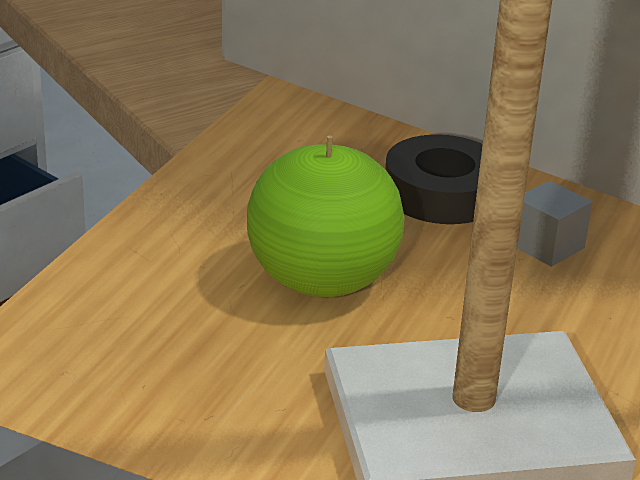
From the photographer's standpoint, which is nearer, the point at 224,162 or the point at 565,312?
the point at 565,312

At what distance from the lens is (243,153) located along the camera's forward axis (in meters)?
0.778

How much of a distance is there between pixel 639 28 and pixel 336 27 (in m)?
0.189

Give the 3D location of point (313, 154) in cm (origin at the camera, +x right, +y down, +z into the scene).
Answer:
(-0.3, -3.9, 64.0)

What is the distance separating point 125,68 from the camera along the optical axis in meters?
0.864

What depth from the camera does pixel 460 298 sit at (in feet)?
2.186

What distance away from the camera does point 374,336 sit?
2.091 feet

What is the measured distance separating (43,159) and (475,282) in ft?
4.381

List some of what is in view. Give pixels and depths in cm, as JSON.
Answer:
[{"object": "block", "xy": [553, 223], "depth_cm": 68.2}]

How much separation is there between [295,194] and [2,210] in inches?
42.77

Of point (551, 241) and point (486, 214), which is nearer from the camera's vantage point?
point (486, 214)

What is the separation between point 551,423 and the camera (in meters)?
0.567

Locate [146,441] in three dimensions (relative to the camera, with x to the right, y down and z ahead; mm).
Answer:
(-71, 82, 569)

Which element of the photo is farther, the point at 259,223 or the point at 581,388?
the point at 259,223

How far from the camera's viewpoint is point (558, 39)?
0.734m

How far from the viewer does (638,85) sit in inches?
28.28

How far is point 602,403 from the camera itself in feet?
1.901

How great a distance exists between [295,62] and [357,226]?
0.248m
